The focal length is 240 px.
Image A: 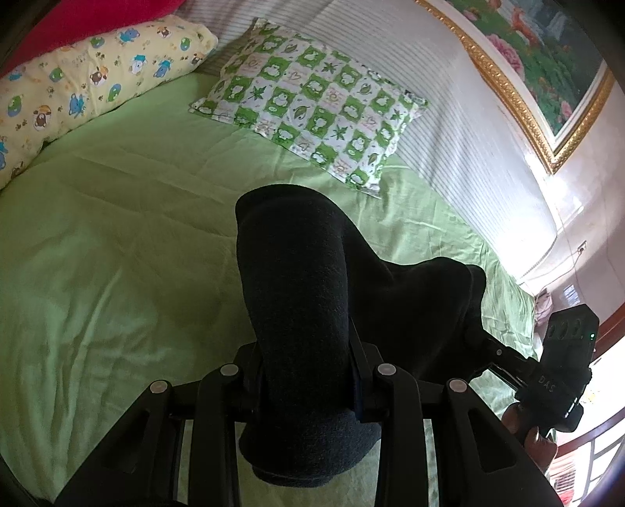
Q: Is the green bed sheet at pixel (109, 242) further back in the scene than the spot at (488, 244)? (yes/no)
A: No.
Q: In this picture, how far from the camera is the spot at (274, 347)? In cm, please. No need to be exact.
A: 9 cm.
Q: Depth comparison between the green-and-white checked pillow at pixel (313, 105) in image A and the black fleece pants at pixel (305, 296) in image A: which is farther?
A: The green-and-white checked pillow.
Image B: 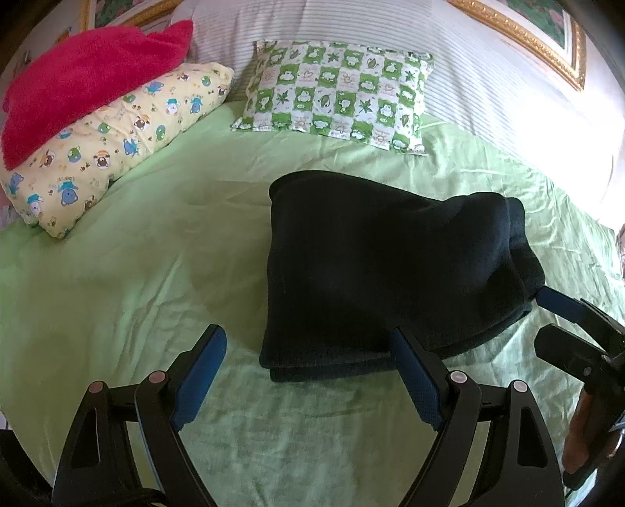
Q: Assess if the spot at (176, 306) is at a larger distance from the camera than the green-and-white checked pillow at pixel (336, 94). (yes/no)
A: No.
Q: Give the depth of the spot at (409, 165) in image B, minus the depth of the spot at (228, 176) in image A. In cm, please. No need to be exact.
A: 9 cm.
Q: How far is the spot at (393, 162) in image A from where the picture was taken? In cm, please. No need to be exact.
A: 46 cm.
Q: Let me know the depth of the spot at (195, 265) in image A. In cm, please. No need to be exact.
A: 20 cm.
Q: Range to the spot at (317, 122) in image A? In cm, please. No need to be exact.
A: 34 cm.
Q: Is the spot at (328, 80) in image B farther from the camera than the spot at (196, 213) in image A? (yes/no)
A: Yes.
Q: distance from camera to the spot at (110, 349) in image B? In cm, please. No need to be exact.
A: 14 cm.
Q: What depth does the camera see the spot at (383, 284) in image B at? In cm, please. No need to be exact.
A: 16 cm.
